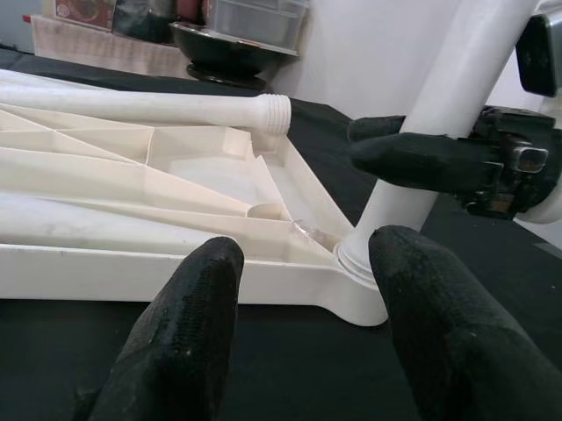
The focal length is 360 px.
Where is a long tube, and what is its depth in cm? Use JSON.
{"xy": [266, 113], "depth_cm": 43.3}
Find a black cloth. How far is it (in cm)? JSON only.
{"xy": [305, 364], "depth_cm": 20.4}
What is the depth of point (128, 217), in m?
0.217
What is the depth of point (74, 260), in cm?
17.8
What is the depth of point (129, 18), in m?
1.046
